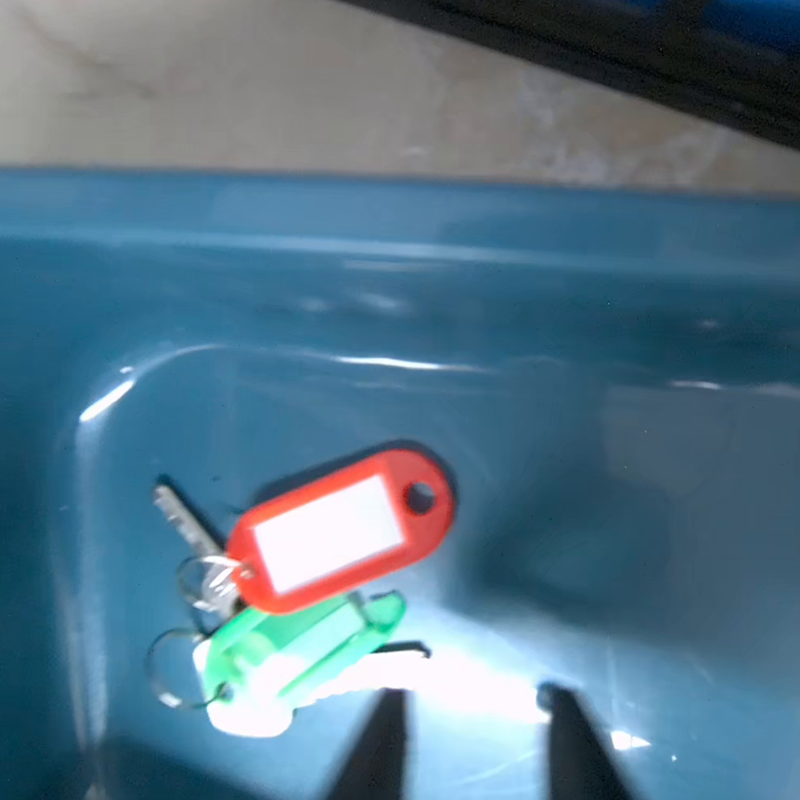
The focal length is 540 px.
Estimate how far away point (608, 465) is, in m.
0.110
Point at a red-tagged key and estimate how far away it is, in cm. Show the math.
Pixel: (369, 519)
Endpoints: (234, 577), (447, 485)
Apparent size = sqrt((447 - 234)**2 + (577 - 485)**2) = 232 px
Real size ~ 5.1 cm
Distance = focal length * real size / apparent size = 540 * 5.1 / 232 = 11.9 cm
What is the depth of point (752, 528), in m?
0.108
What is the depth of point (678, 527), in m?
0.110
